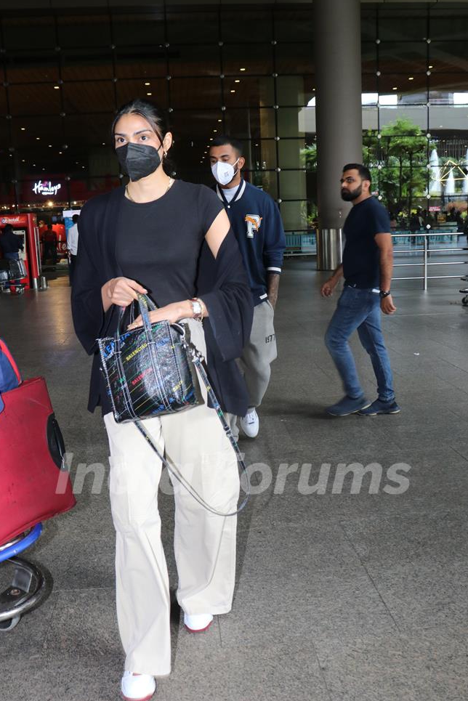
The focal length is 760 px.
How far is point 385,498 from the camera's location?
4.39m

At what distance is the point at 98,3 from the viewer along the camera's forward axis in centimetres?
2427

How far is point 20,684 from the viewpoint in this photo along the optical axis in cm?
268

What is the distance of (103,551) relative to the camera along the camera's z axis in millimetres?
3790

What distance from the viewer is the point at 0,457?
111 inches

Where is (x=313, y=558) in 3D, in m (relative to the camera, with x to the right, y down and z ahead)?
(0.38, 1.00, 3.63)

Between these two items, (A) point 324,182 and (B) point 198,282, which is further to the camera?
(A) point 324,182

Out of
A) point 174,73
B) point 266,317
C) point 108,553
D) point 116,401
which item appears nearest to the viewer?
point 116,401

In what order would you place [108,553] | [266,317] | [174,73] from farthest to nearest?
[174,73]
[266,317]
[108,553]

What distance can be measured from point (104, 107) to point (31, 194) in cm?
407

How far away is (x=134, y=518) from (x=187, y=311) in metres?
0.72

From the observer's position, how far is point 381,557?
363 cm

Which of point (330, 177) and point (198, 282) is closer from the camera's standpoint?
point (198, 282)

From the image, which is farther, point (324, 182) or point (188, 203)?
point (324, 182)

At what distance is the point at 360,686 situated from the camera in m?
2.61

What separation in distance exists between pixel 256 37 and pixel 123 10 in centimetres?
465

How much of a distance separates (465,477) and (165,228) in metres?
2.90

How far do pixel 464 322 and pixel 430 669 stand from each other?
353 inches

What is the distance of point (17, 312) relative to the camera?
15015 mm

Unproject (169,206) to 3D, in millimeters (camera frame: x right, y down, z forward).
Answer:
(-225, -503, 2669)

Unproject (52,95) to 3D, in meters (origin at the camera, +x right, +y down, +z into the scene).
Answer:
(-6.37, -8.96, 26.86)

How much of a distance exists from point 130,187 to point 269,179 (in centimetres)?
2598

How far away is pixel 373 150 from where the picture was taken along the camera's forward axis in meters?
28.2
